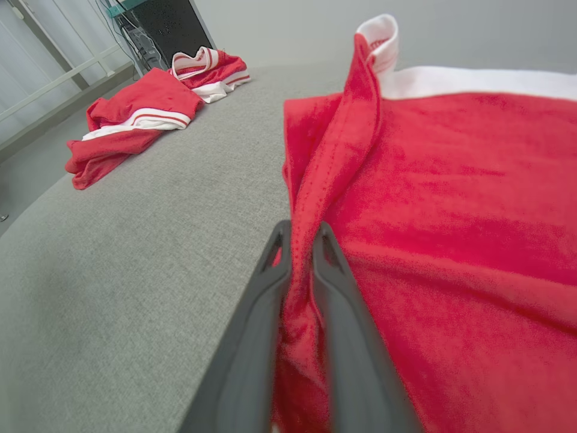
What's the z-distance of pixel 67,231 from the camera? 308 millimetres
What's the z-distance of pixel 107,255 from the camera? 250 millimetres
depth from camera for pixel 17,347 232 millimetres
Between pixel 534,38 and pixel 143,144, which is further from where the shot was taken? pixel 534,38
Checking: how far is pixel 113,246 from my camera right now? 254 millimetres
